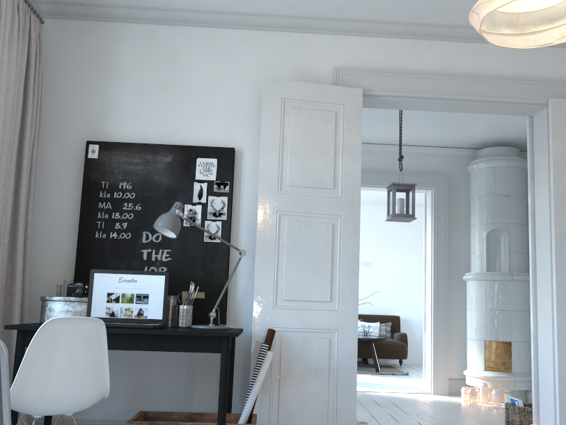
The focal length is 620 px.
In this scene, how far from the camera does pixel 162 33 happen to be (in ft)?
13.7

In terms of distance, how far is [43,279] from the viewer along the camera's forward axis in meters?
3.92

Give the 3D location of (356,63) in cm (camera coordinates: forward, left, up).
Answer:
(419, -50, 101)

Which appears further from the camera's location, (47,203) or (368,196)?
(368,196)

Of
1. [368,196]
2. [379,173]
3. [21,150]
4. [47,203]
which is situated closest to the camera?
[21,150]

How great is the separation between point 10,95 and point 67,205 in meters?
0.80

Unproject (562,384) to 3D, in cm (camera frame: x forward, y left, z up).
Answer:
(381, -175, -108)

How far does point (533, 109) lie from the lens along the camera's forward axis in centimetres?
425

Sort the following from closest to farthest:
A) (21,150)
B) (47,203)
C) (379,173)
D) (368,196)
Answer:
(21,150)
(47,203)
(379,173)
(368,196)

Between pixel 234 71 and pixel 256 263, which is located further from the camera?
pixel 234 71

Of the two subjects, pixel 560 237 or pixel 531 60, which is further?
pixel 531 60

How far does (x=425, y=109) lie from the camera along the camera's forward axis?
14.3 ft

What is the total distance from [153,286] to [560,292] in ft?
8.36

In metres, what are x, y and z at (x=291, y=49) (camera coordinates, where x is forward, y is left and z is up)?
(4.20, -0.06, 1.10)

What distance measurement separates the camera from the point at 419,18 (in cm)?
407

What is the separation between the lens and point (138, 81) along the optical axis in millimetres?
4135

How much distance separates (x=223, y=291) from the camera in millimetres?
3687

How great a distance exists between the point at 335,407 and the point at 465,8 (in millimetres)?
2638

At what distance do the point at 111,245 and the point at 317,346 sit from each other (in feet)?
4.69

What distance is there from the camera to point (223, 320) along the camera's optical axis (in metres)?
3.85

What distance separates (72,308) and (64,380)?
38.4 inches

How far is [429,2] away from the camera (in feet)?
12.7

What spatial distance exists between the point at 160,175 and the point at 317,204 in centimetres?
102
